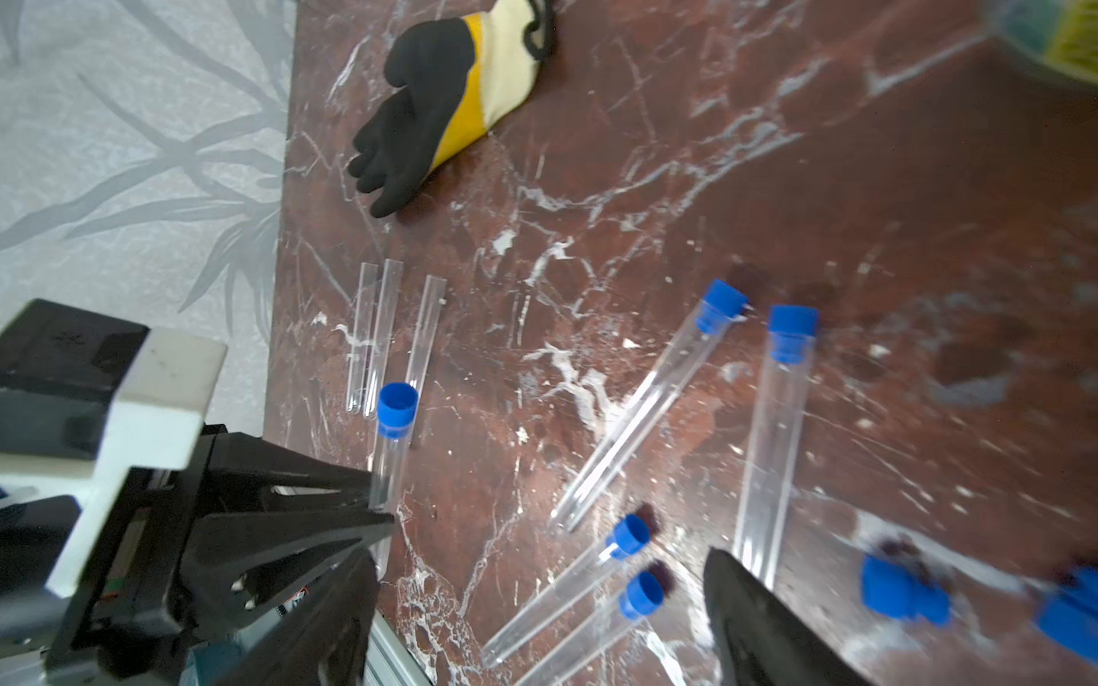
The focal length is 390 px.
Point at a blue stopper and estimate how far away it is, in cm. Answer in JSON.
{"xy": [642, 596], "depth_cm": 18.1}
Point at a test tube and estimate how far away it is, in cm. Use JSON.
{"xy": [703, 330], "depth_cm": 16.8}
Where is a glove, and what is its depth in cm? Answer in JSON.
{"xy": [463, 65], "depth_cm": 28.0}
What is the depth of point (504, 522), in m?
0.264
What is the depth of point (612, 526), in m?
0.208
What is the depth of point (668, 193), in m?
0.192
